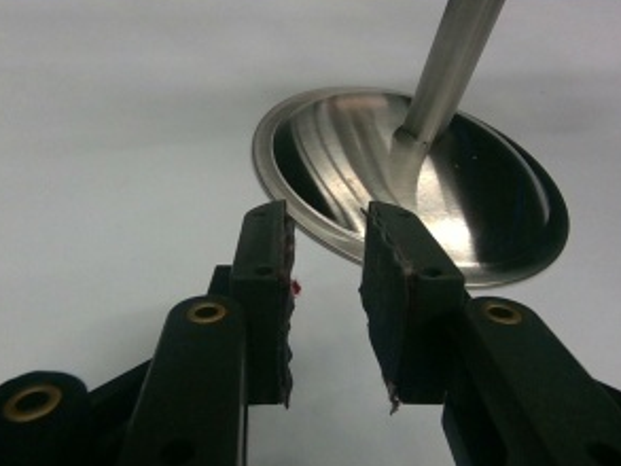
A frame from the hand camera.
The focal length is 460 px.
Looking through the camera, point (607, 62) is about 389 millimeters away.
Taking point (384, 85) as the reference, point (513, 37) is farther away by 109 millimeters.
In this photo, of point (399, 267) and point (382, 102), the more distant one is point (382, 102).
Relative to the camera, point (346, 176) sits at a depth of 199 millimeters.
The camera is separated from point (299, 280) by 160 millimeters.
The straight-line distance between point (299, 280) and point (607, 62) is 372 millimeters.
